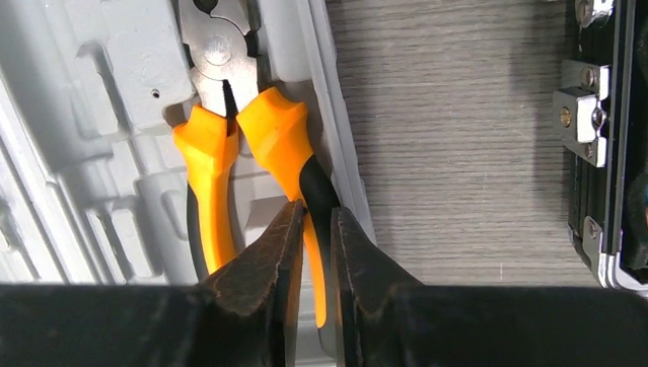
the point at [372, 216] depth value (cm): 17.9
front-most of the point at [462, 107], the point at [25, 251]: point at [462, 107]
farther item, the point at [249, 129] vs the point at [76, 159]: point at [76, 159]
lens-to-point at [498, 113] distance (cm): 15.6
